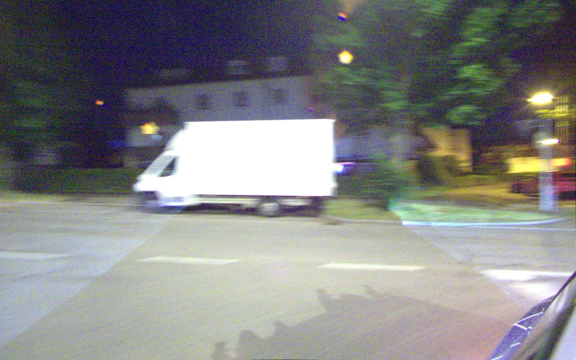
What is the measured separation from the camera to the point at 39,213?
9803 millimetres

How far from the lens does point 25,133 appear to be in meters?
12.2

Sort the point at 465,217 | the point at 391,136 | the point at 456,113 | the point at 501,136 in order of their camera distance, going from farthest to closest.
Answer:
the point at 501,136
the point at 391,136
the point at 456,113
the point at 465,217

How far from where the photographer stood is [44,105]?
501 inches

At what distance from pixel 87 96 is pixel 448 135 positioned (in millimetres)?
42885

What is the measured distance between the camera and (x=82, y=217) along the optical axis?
29.4 feet

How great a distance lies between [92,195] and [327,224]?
12.0 metres

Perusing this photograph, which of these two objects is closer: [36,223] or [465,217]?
[36,223]

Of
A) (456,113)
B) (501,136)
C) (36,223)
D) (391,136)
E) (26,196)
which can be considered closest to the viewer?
(36,223)

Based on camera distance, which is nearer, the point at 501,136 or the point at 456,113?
the point at 456,113

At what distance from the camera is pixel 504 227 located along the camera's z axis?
8160 mm

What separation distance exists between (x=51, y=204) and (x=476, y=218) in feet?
50.5

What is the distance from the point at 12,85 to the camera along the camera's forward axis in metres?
12.1

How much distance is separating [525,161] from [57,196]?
265 ft

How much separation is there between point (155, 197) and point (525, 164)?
258ft

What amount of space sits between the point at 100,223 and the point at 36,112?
7.20 metres

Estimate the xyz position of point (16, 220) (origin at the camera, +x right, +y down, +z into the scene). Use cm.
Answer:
(-748, 117, 832)

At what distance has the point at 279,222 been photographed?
852 centimetres

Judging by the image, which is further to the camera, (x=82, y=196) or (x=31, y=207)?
(x=82, y=196)

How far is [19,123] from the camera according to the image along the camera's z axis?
11762 millimetres

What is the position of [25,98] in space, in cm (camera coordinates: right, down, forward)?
(-977, -283, 1124)

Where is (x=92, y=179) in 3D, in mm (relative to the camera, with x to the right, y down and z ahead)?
(-10372, 135, 16091)

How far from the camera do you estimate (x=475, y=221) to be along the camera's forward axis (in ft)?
28.1
